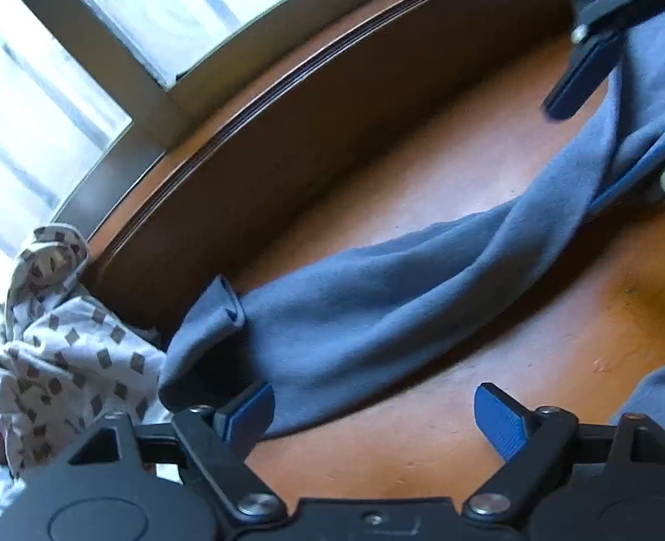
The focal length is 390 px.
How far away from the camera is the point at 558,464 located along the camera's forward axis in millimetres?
68

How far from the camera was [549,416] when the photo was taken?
0.088 m

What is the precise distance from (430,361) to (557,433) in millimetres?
105

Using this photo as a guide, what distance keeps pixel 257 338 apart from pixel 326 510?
192 millimetres

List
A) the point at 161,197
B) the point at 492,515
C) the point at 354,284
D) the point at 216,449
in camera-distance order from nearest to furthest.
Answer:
the point at 492,515 < the point at 216,449 < the point at 354,284 < the point at 161,197

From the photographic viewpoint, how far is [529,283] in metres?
0.170

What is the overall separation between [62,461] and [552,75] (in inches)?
15.39

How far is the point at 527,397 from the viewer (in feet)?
0.472

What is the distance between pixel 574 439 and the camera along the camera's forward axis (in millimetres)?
78

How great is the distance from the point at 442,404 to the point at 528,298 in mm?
66

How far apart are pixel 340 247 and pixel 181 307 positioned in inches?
6.95

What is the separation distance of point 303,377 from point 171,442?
0.408 feet

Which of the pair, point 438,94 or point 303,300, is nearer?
point 303,300

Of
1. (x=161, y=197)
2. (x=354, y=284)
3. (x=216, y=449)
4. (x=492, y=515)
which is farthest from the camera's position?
(x=161, y=197)

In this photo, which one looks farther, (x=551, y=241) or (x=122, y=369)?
(x=122, y=369)

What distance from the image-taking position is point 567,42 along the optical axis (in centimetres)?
30.0

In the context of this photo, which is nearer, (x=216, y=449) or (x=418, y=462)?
(x=216, y=449)

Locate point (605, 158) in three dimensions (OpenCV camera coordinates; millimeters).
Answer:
(125, -57, 148)

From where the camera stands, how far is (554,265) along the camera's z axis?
17.5cm

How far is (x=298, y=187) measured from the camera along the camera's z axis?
13.60 inches

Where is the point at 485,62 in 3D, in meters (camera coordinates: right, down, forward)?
(0.148, -0.215, 0.339)

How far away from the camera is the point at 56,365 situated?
0.792 ft

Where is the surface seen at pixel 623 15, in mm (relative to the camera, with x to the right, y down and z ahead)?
(102, -100, 92)
